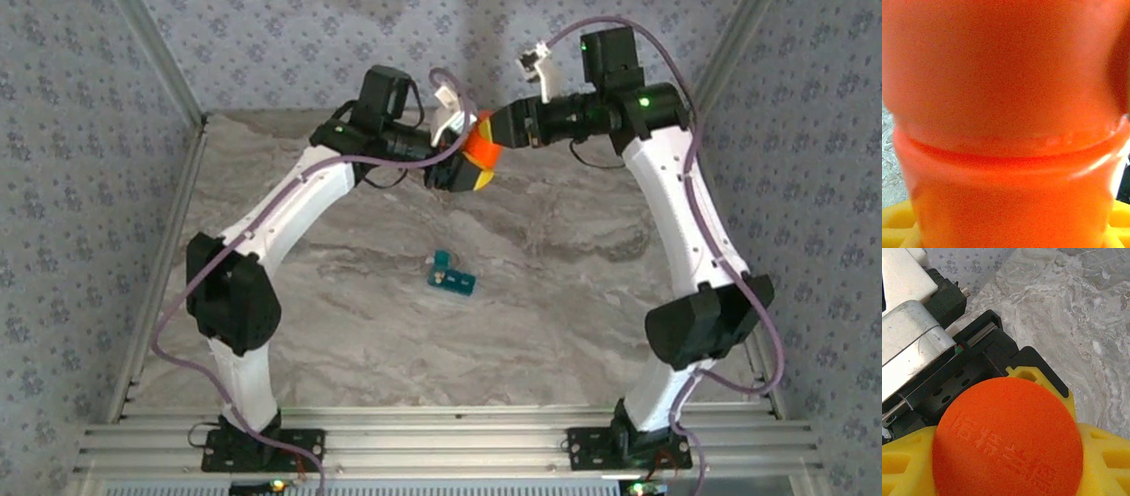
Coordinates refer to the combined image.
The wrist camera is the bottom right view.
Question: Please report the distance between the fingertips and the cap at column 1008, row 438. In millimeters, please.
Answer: about 19 millimetres

